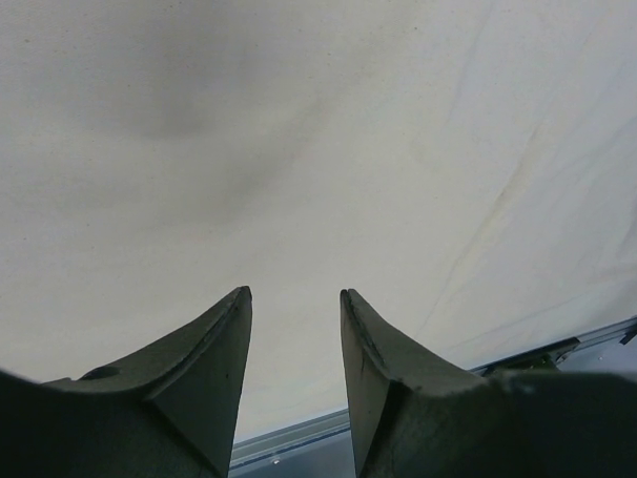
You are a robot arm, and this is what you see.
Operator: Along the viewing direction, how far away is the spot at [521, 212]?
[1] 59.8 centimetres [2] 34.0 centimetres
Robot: 2
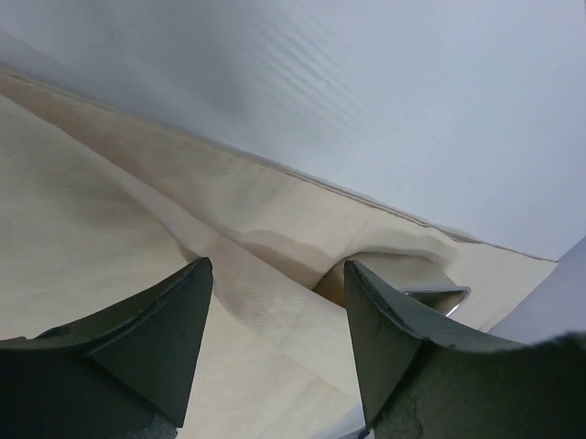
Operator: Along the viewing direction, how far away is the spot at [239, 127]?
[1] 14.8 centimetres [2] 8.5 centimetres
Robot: 1
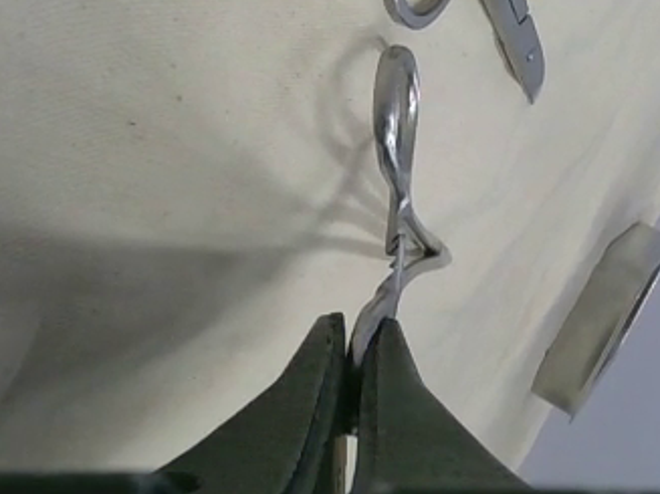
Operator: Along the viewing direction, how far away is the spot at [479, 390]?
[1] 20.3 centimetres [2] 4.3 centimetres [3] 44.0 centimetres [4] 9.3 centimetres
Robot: 3
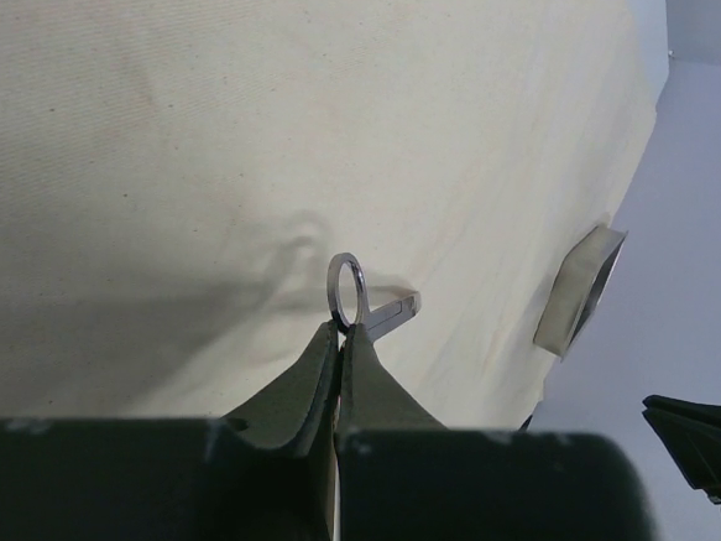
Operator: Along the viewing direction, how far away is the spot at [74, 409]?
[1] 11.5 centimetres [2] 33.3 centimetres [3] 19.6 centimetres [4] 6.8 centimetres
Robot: 1
